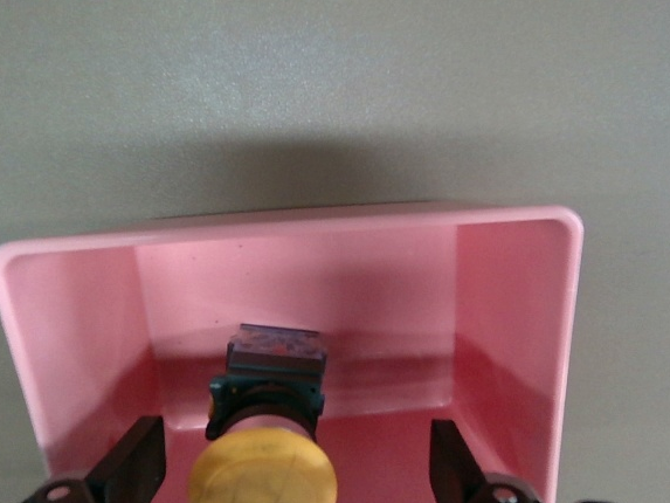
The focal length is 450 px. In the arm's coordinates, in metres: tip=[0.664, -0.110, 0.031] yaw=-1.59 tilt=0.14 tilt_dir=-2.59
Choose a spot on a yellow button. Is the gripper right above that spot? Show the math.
Yellow button: at (262, 483)
Going straight down, the gripper lands at: (301, 430)
Offset right in the picture ≈ -0.010 m
Offset up in the picture ≈ 0.018 m (measured in the arm's xy plane; from this camera angle, the point appears below the landing spot)
Picture right, in the arm's axes = (cos(yaw), sin(yaw)) = (cos(-1.59), sin(-1.59)) = (-0.019, -1.000)
Picture up, in the arm's axes = (-sin(yaw), cos(yaw)) = (1.000, -0.019)
Move = offset right × picture right + offset up × picture up = -0.010 × (-0.019, -1.000) + 0.018 × (1.000, -0.019) = (0.018, 0.010) m
New position = tip + move = (0.664, -0.110) + (0.018, 0.010) = (0.682, -0.100) m
Distance to move = √(0.018² + 0.010²) = 0.021 m
Lined up (within 0.02 m)? 0.021 ≥ 0.02, so no
